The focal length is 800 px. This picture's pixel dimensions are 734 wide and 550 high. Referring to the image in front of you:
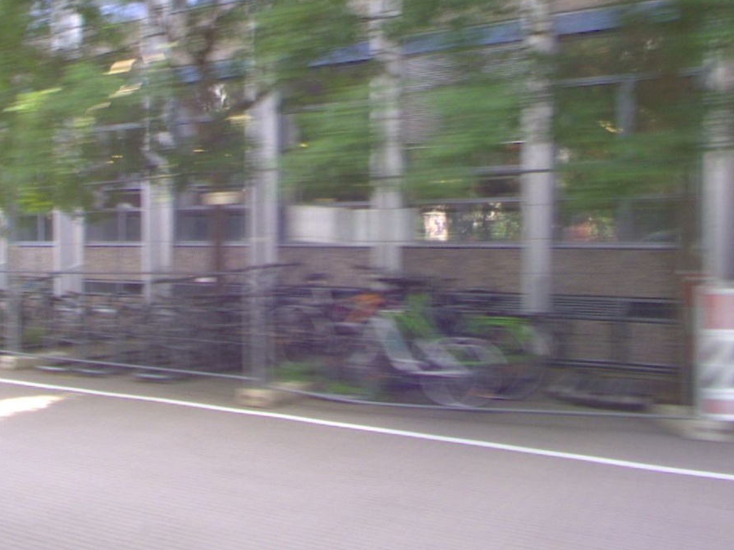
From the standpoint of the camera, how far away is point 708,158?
5.07 metres

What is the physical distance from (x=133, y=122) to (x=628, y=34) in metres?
3.74

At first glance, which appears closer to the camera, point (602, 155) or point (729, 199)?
point (602, 155)

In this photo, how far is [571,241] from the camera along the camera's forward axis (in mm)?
14018

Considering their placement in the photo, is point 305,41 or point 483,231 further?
point 483,231

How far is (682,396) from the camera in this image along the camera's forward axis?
7921mm

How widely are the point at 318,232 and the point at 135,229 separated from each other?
12284 mm

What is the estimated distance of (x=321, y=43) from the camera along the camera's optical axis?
5.31m

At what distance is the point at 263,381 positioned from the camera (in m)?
8.14

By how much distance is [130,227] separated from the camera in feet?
59.5

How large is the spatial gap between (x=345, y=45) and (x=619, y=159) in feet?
6.02

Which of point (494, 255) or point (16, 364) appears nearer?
point (16, 364)

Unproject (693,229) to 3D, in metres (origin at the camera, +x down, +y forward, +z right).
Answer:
(-0.41, 7.77, 2.95)

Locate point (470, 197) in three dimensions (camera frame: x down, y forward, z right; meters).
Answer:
(-0.43, 4.68, 0.58)

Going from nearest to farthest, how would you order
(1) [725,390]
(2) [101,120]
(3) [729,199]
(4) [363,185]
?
(4) [363,185] < (2) [101,120] < (1) [725,390] < (3) [729,199]

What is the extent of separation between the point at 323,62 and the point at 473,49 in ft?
3.77

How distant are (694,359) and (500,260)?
6.62 metres

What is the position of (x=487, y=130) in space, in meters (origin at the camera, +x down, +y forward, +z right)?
(-0.81, 4.78, 0.69)

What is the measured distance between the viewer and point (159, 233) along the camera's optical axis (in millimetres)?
17125

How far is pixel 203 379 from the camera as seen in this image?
818 centimetres

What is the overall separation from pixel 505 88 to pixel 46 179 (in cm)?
359

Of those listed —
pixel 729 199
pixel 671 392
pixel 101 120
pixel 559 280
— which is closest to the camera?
pixel 101 120

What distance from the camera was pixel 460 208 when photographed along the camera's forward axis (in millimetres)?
4641
